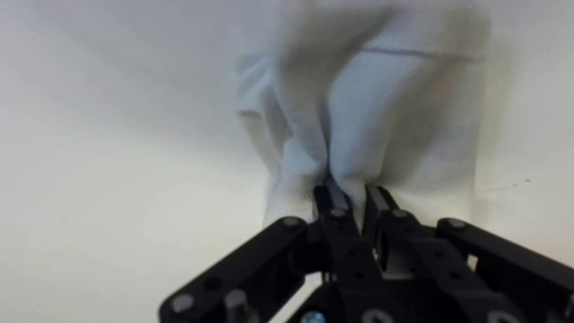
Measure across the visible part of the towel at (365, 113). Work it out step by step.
Physical size ≈ 12.3 cm
Endpoints: (238, 113), (481, 113)
Apparent size = 481 − 238 = 243 px
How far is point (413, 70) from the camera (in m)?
0.147
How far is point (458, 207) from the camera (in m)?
0.178
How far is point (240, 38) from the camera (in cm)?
15.2
